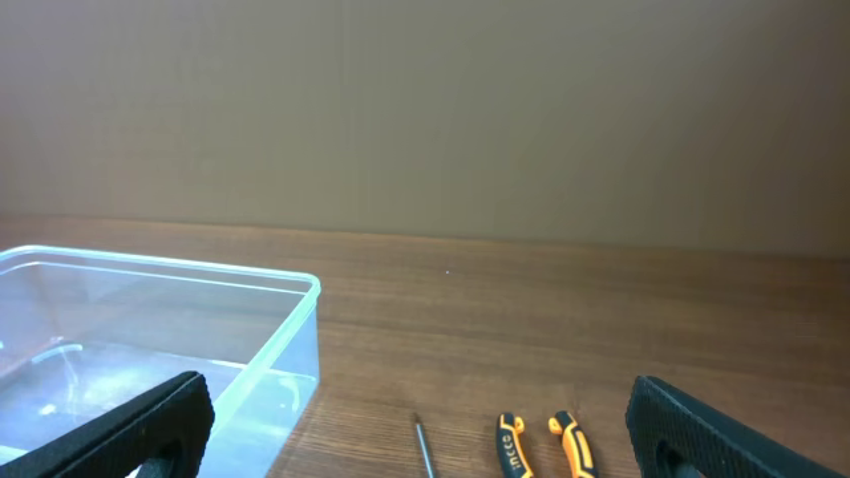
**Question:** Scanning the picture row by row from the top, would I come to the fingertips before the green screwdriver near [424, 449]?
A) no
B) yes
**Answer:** B

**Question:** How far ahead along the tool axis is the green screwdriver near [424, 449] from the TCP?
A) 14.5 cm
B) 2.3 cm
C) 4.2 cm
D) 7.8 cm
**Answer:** A

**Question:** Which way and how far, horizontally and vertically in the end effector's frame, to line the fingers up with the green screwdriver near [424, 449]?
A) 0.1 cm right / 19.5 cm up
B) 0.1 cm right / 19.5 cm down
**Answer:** B

